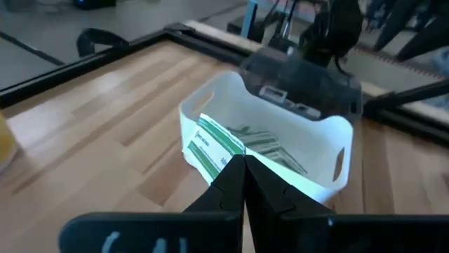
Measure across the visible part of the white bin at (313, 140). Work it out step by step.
Real span ~ 19.7 cm
Edges: (185, 99), (348, 166)
Span in pixels = sqrt((348 - 185)**2 + (166 - 99)**2) = 176 px
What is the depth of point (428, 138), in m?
0.447
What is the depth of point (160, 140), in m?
0.325
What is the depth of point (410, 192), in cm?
33.9
